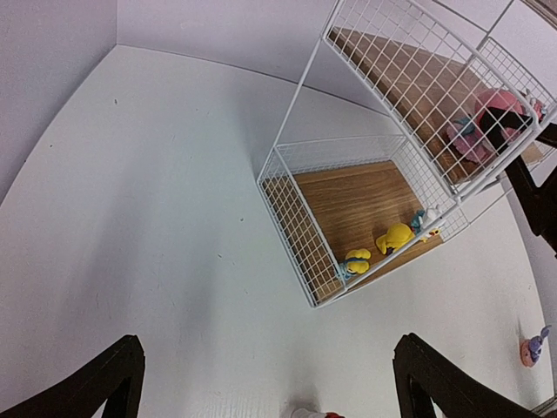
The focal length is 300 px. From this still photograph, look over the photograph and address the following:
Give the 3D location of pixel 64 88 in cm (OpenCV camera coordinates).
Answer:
(-36.8, -20.8, 41.5)

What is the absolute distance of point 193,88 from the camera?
1.697 ft

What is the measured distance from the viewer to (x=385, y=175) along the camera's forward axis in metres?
0.519

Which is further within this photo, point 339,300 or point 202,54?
point 202,54

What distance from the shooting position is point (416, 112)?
0.622 ft

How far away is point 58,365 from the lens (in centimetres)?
22.7

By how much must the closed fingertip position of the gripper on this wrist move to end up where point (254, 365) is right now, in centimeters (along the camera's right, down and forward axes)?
(-1.7, 12.7, 20.4)

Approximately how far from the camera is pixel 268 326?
1.073 feet

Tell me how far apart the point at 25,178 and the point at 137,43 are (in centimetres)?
41.9

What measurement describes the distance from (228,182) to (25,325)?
1.085 feet

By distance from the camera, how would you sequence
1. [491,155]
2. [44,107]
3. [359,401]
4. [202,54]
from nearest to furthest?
[491,155] → [359,401] → [44,107] → [202,54]

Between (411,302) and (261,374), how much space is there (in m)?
0.252

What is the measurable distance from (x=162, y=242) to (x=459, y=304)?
1.596ft

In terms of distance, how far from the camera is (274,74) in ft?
2.129

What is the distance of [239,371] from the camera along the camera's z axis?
289 mm

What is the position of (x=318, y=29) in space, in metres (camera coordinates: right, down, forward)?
(0.101, -0.371, 0.547)

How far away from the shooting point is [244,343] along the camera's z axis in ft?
1.011

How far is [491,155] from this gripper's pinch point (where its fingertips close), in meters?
0.172

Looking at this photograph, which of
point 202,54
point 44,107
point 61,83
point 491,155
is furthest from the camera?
point 202,54

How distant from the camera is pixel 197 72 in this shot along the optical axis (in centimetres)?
55.0

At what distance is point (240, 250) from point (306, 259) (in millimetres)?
86

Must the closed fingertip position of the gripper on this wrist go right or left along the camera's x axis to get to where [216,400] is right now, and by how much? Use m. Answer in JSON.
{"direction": "left", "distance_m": 0.057}

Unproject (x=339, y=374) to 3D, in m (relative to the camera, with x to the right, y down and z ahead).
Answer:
(0.085, 0.208, 0.314)

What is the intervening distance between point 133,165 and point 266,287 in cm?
25.0

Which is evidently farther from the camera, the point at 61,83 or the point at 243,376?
the point at 61,83

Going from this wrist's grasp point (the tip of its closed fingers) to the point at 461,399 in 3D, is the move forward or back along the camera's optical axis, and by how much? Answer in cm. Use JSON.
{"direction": "back", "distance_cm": 4.1}

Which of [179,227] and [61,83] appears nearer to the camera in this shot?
[179,227]
